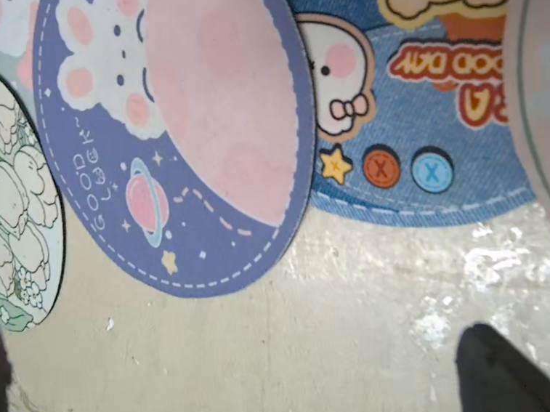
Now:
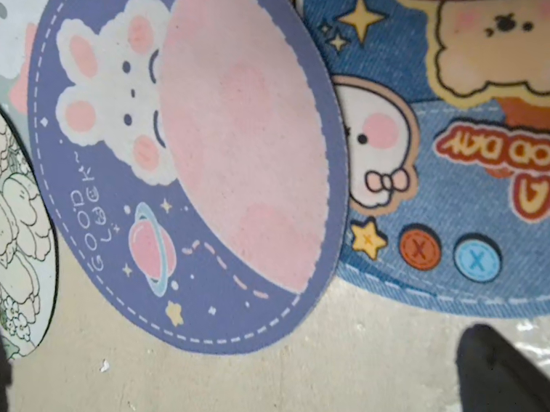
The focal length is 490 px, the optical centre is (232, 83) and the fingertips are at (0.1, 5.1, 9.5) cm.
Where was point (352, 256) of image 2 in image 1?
[323, 183]
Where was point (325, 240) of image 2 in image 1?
[297, 170]
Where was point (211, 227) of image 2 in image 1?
[198, 173]
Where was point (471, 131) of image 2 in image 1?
[418, 50]
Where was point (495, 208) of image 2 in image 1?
[445, 120]
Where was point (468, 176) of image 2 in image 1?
[419, 93]
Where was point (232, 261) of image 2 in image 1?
[218, 203]
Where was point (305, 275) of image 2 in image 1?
[282, 207]
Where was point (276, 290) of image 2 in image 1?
[258, 226]
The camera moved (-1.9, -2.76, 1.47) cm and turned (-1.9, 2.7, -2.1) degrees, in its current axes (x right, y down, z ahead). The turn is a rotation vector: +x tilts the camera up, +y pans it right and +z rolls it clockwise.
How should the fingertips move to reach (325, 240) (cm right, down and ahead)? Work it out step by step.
Match in image 1: (297, 170)
Lens distortion: small
With the camera's turn undone = (297, 170) rotated by (1.9, -2.7, 2.1) degrees = (270, 155)
Parallax in y = 155 − 240 = -85 px
Pixels from centre = 155 − 83 = 72 px
Depth = (focal length × move down − pixels from centre × move ahead) ÷ parallax = (490 × (-2.76) − 72 × 1.47) ÷ (-85) = (-1352.4 − 105.84) ÷ (-85) = -1458.24 ÷ (-85) = 17.2 cm
Right of the camera ≈ 3.3 cm
Down from the camera ≈ 5.1 cm
Offset = (right, down, depth) − fingertips = (3.3, 5.1, 17.2) − (0.1, 5.1, 9.5) = (3.2, 0.0, 7.7) cm
Is that point where the fingertips would close? no
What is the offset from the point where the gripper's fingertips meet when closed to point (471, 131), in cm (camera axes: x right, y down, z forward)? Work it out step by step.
Match in image 1: (418, 50)
Lens distortion: small
With the camera's turn undone = (418, 50) rotated by (1.9, -2.7, 2.1) degrees = (394, 41)
Parallax in y = 41 − 131 = -90 px
Pixels from centre = 41 − 83 = -42 px
Depth = (focal length × move down − pixels from centre × move ahead) ÷ parallax = (490 × (-2.76) − (-42) × 1.47) ÷ (-90) = (-1352.4 − (-61.74)) ÷ (-90) = -1290.66 ÷ (-90) = 14.3 cm
Right of the camera = (x − centre x) × depth ÷ focal length = (471 − 232) × 14.3 ÷ 490 = 7.0 cm
Down from the camera = (y − centre y) × depth ÷ focal length = (131 − 83) × 14.3 ÷ 490 = 1.4 cm
Offset = (right, down, depth) − fingertips = (7.0, 1.4, 14.3) − (0.1, 5.1, 9.5) = (6.9, -3.7, 4.8) cm
Is that point where the fingertips would close? no
